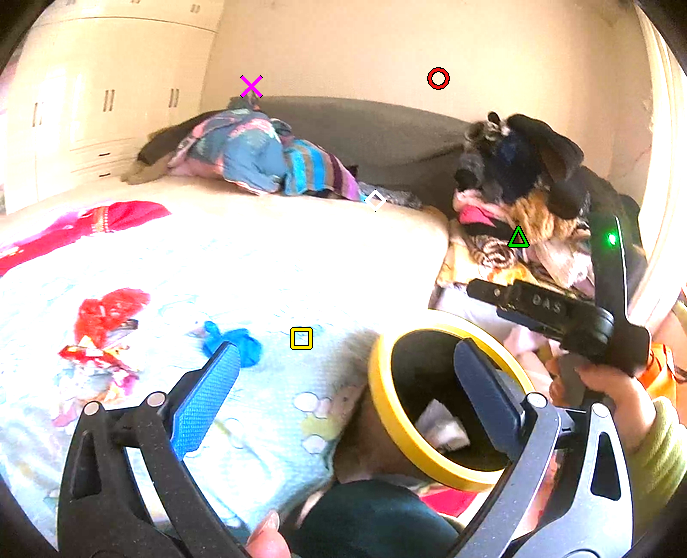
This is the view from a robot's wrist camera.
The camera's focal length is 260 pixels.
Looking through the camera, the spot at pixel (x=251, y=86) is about 198.7cm away.
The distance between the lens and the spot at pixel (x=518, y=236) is 86.9cm.
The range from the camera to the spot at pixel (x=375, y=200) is 134.5cm.
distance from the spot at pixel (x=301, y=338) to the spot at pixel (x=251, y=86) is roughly 264.7cm
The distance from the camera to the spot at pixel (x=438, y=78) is 138.3cm.
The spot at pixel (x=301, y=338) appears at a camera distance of 34.5cm.
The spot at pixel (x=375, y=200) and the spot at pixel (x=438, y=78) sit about 108.7cm from each other.
